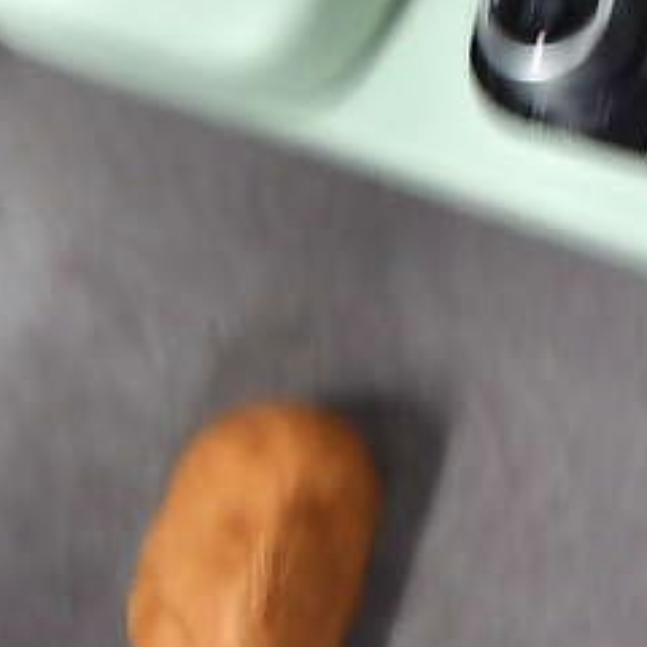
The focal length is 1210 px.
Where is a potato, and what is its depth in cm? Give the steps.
Location: (243, 597)
Edges: (144, 542), (354, 612)
Span in pixels = √((354 − 144)² + (612 − 542)²) = 221 px
True span ≈ 5.8 cm
Distance = focal length × true span ÷ span in pixels = 1210 × 5.8 ÷ 221 = 31.8 cm
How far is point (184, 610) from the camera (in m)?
0.305
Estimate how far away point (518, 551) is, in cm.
32.0
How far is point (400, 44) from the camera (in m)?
0.310
